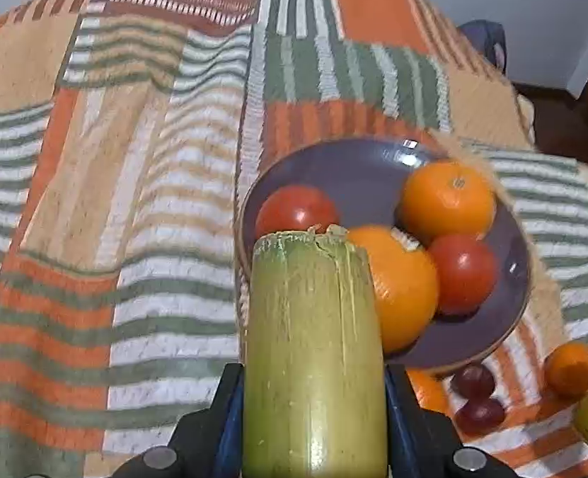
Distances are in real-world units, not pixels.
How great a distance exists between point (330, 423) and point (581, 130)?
92.48 inches

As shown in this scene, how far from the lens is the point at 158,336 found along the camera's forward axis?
0.23m

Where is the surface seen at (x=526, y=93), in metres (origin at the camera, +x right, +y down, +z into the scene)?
(1.165, -0.760, 1.890)

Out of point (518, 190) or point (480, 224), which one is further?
point (518, 190)

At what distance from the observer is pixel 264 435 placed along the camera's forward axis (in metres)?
0.09

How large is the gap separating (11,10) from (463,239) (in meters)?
0.60

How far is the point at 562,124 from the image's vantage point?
1.82 meters

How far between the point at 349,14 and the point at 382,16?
0.169ft

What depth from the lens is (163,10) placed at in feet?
1.43

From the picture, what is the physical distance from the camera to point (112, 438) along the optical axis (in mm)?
198

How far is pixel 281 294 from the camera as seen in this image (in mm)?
107

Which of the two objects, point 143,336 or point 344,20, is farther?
point 344,20

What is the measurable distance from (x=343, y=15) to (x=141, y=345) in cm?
47.6

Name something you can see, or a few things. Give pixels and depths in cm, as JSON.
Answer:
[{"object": "purple plate", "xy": [359, 171], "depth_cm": 33.7}, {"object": "striped patchwork bedspread", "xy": [34, 234], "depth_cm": 25.5}]

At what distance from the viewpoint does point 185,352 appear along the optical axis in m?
0.23

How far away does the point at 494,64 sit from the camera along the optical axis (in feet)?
4.44

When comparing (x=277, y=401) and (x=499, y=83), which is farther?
(x=499, y=83)

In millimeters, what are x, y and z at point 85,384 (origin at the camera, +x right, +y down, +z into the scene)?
(-120, 81, 218)
